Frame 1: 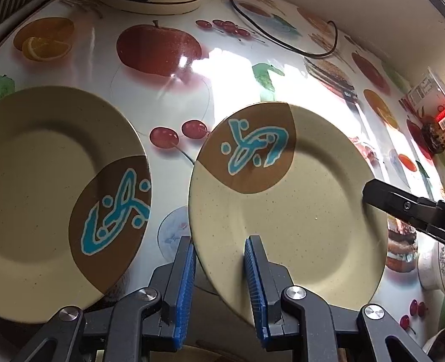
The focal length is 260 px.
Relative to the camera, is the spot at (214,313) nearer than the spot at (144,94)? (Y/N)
Y
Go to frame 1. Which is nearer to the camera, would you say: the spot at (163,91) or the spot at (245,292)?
The spot at (245,292)
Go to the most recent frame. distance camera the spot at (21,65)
About 15.8 cm
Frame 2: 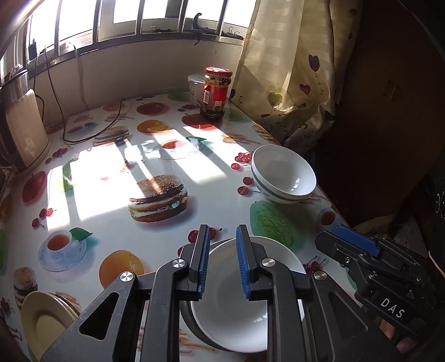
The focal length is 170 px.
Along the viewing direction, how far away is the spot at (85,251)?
About 16.8 cm
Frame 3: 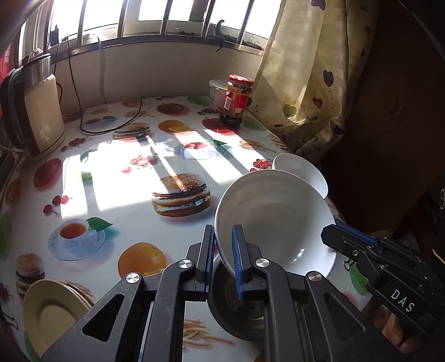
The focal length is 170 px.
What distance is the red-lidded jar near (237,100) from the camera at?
About 39.0 cm
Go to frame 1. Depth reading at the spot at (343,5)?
About 39.4 cm
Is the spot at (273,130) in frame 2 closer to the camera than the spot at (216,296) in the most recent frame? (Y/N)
N
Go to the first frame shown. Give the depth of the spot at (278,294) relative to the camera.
About 8.0 cm
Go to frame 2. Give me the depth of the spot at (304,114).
About 55.8 cm
